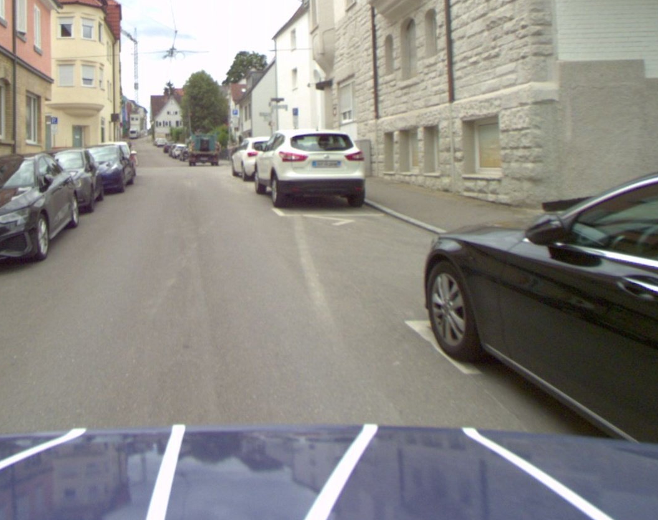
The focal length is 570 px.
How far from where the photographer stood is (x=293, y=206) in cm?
1268

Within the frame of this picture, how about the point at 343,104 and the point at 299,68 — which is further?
the point at 299,68

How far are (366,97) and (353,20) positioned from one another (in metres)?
2.91

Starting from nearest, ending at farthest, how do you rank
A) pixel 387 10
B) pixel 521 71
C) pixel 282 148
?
pixel 521 71 → pixel 282 148 → pixel 387 10

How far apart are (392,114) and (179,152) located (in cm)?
4710

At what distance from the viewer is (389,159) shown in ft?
54.8

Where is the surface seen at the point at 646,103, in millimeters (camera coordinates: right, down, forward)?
(4852, -2601, 10325)

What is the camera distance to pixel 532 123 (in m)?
9.98

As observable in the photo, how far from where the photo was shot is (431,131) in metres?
14.1

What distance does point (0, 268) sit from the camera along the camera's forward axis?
19.7ft

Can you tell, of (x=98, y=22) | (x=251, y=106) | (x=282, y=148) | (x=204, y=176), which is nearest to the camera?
(x=282, y=148)

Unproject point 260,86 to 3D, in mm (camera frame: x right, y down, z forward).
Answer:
(-6275, -15699, 50513)

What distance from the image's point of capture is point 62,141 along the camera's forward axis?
32.5m

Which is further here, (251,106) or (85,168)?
(251,106)

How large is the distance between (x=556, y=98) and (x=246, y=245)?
5577 millimetres

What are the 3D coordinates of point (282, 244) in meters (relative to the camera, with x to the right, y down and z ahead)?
(-0.71, -0.22, 8.33)

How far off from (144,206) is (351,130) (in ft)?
30.7

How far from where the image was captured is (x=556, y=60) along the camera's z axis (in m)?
9.92

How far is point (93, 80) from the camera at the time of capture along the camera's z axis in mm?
32632

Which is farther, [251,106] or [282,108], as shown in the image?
[251,106]

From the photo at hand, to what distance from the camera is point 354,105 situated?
19.7 meters

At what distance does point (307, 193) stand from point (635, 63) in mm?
5606

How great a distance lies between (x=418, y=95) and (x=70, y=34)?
3236 centimetres
